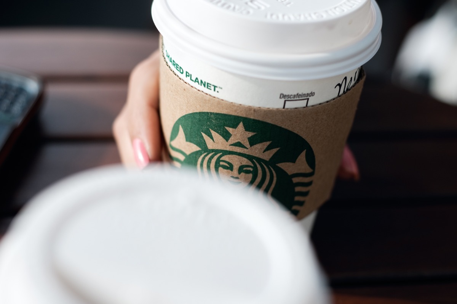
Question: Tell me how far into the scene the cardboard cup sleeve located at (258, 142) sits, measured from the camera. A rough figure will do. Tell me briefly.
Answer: Close to 28 centimeters.

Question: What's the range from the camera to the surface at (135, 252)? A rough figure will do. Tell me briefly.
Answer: The camera is 19 centimeters from the surface at (135, 252).

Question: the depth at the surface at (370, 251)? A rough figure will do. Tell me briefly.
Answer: About 35 centimeters from the camera.

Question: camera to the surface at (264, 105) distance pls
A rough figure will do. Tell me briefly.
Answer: About 27 centimeters from the camera.

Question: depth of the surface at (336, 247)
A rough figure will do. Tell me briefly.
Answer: I'd estimate 35 centimeters.

